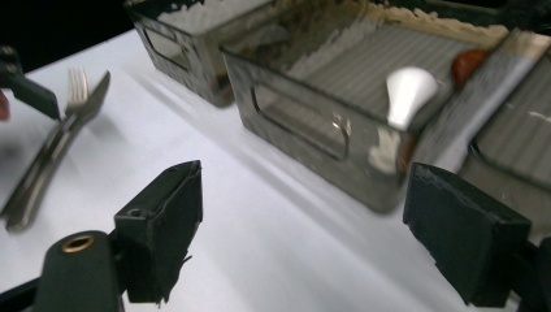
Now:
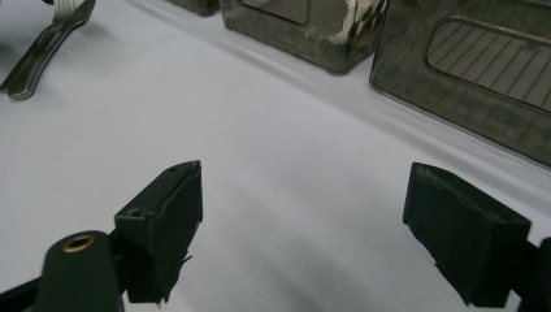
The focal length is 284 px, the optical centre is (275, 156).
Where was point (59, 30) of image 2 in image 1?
[69, 128]
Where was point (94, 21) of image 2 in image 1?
[105, 113]
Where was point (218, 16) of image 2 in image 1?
[236, 110]
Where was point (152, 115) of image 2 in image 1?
hidden
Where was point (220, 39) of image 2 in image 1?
[238, 145]
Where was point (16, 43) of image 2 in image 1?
[26, 143]
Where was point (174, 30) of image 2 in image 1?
[188, 129]
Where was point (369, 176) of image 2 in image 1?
out of view
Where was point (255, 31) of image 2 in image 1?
[278, 142]
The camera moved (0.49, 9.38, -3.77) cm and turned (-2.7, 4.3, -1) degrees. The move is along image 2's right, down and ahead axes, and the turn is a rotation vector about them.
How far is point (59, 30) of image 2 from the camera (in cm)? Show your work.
Same point in image 1: (69, 128)
Lens distortion: small
With the camera's turn undone = (69, 128) rotated by (2.7, -4.3, 1) degrees = (34, 108)
Shift in y = 108 − 30 = 78 px
Pixels from centre = 108 − 156 = -48 px
Depth = (focal length × move down − pixels from centre × move ahead) ÷ shift = (284 × 9.38 − (-48) × (-3.77)) ÷ 78 = (2663.92 − 180.96) ÷ 78 = 2482.96 ÷ 78 = 31.8 cm
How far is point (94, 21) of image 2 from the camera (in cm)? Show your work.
Same point in image 1: (105, 113)
Lens distortion: small
With the camera's turn undone = (105, 113) rotated by (2.7, -4.3, 1) degrees = (74, 93)
Shift in y = 93 − 21 = 72 px
Pixels from centre = 93 − 156 = -63 px
Depth = (focal length × move down − pixels from centre × move ahead) ÷ shift = (284 × 9.38 − (-63) × (-3.77)) ÷ 72 = (2663.92 − 237.51) ÷ 72 = 2426.41 ÷ 72 = 33.7 cm
